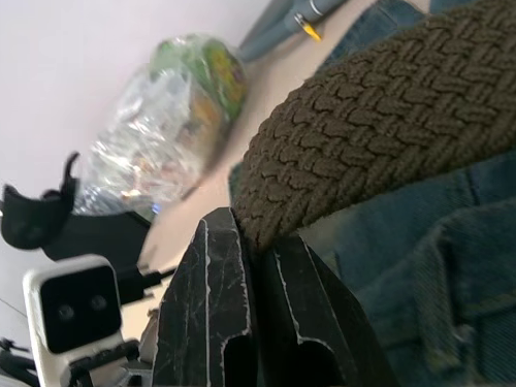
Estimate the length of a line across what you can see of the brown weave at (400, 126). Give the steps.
Actual size ≈ 2.6 cm
Edge pixels: (369, 47), (421, 178)
Size in pixels = √((421 − 369)² + (178 − 47)²) = 141 px
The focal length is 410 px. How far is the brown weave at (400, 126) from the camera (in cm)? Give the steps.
Depth = focal length × actual size ÷ size in pixels = 410 × 2.6 ÷ 141 = 7.6 cm
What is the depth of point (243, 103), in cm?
64.4
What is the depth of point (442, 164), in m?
0.07
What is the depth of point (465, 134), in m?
0.07
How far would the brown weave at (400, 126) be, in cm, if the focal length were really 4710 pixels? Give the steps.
Depth = focal length × actual size ÷ size in pixels = 4710 × 2.6 ÷ 141 = 86.9 cm
